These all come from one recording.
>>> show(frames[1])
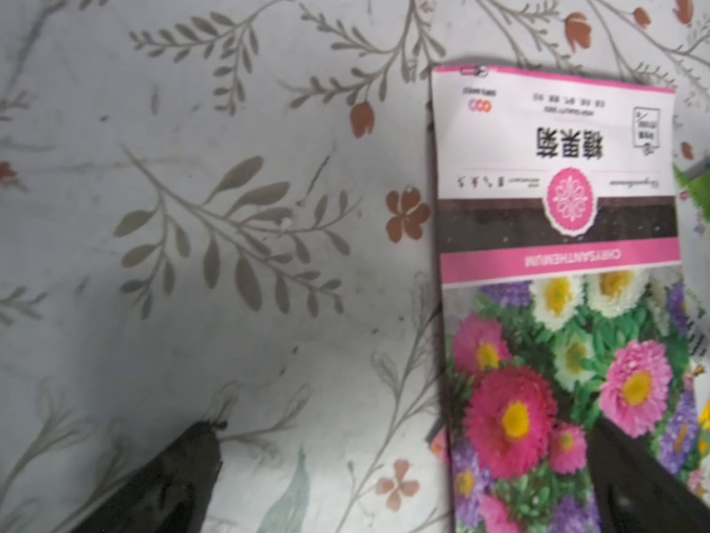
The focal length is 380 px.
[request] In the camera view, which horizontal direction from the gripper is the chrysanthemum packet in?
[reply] right
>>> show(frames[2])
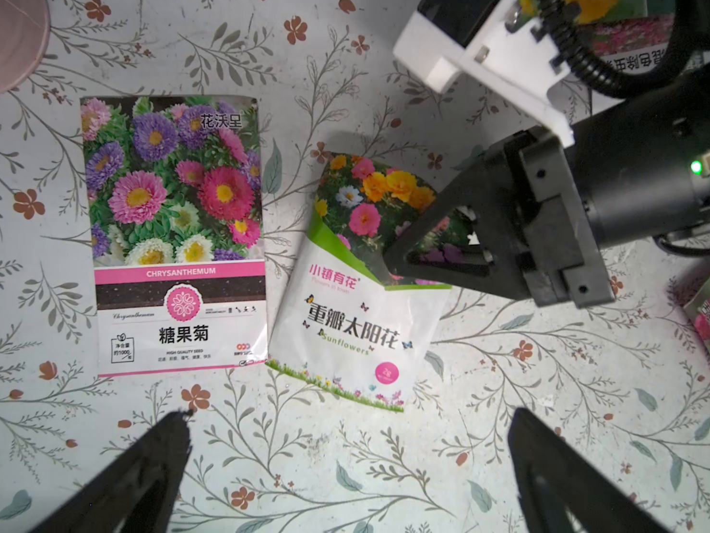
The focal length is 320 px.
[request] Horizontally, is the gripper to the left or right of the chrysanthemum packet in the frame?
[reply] right
